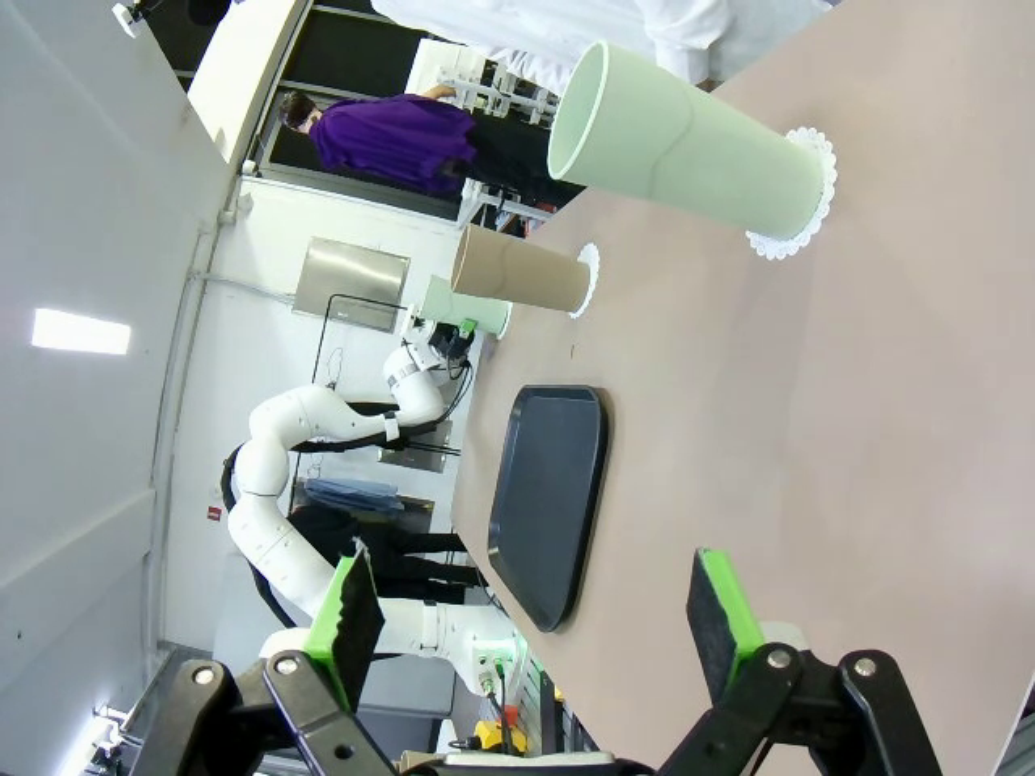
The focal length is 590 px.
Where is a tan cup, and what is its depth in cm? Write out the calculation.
Location: (497, 265)
Edge pixels: (515, 300), (529, 242)
Size in pixels = √((529 - 515)² + (300 - 242)²) = 60 px
True size ≈ 7.1 cm
Depth = focal length · true size / size in pixels = 590 · 7.1 / 60 = 69.8 cm
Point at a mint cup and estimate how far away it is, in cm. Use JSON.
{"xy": [637, 133], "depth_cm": 27.7}
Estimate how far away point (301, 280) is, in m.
4.272
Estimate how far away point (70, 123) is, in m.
1.828
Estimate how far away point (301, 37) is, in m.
4.141
